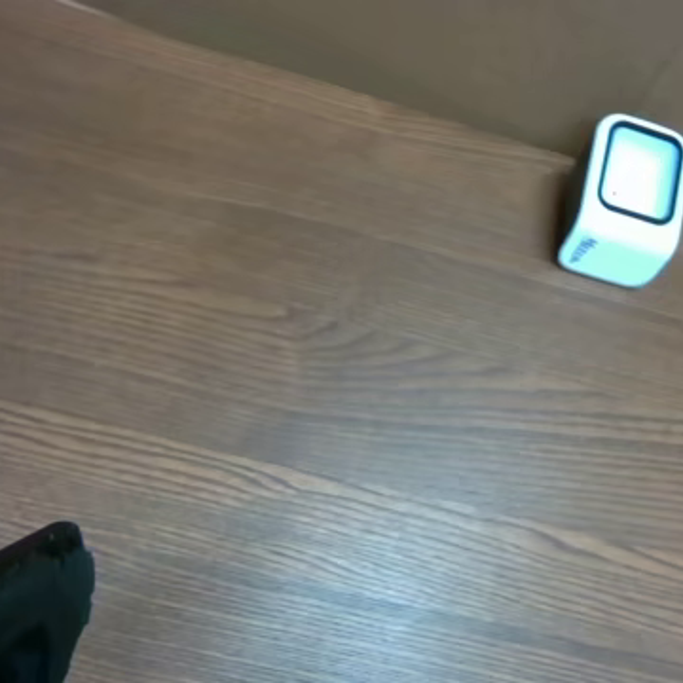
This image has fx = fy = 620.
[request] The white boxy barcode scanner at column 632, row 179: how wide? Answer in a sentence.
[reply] The width of the white boxy barcode scanner at column 632, row 179 is 9.4 centimeters.
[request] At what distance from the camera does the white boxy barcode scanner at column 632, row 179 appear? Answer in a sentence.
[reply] The distance between the lens and the white boxy barcode scanner at column 632, row 179 is 52.2 centimeters.
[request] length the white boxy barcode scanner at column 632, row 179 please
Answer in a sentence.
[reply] The span of the white boxy barcode scanner at column 632, row 179 along its longest direction is 13.9 centimeters.
